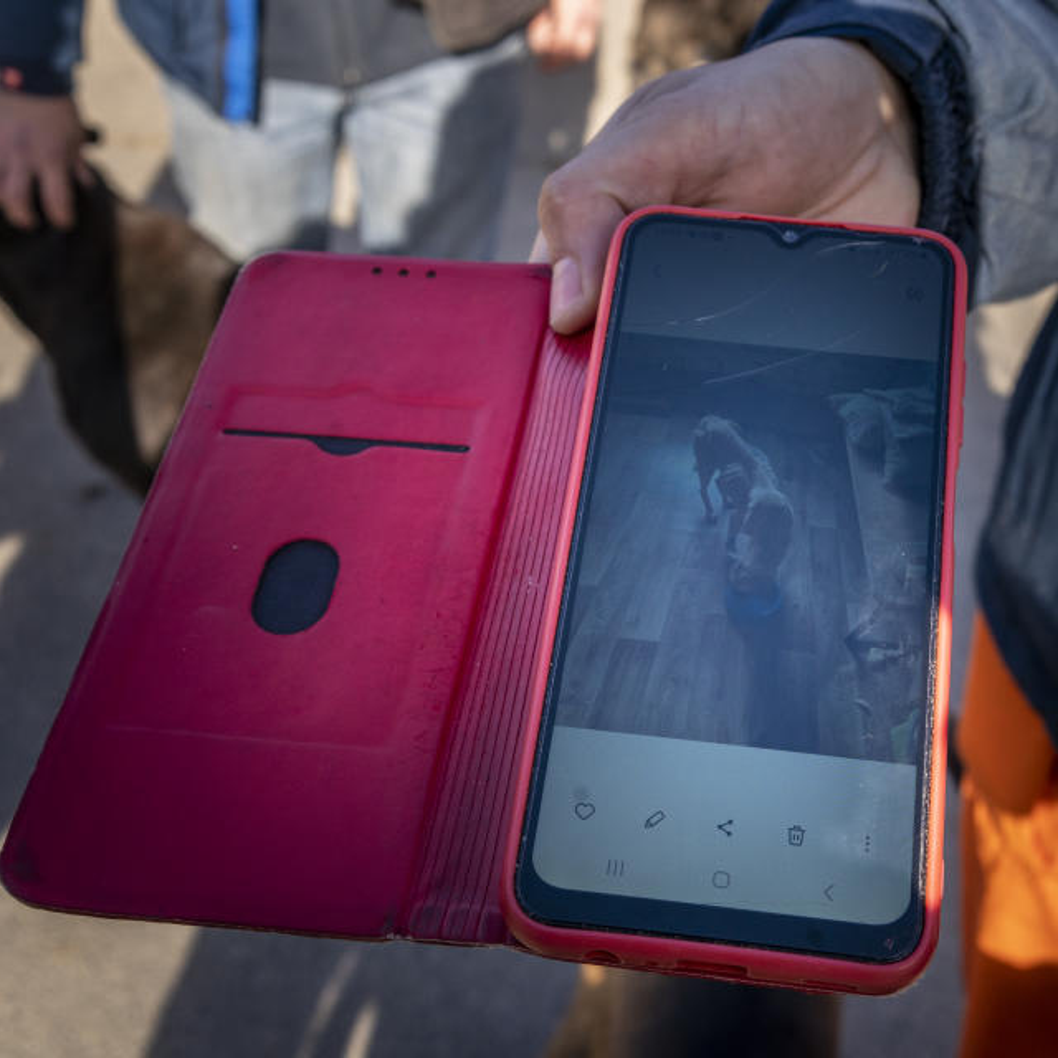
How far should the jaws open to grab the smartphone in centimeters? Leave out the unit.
8.5
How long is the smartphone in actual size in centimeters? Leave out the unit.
16.2
